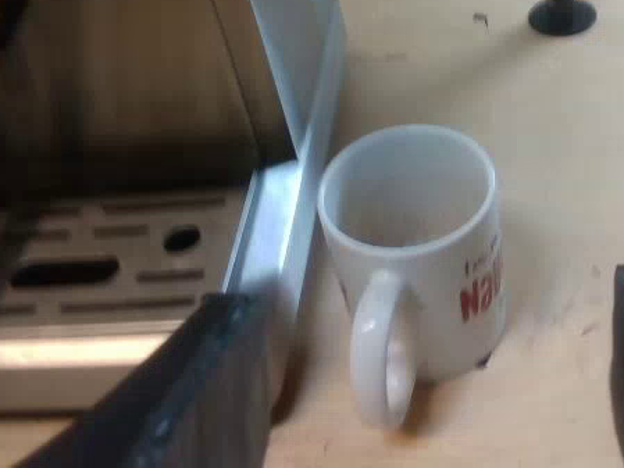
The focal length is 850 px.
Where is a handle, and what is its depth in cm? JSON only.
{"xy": [385, 335], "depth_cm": 34.0}
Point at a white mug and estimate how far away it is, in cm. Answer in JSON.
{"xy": [407, 203], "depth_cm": 42.8}
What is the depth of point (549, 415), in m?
0.39
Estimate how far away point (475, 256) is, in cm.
36.8
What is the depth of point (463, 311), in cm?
38.2
